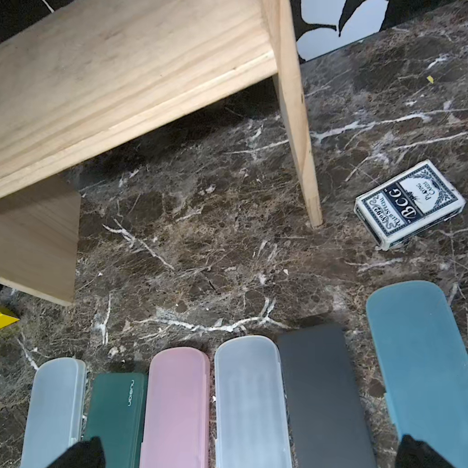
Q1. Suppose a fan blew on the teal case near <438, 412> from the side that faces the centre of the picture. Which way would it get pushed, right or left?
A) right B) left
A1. A)

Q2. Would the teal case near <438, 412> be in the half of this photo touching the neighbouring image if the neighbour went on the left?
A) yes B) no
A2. B)

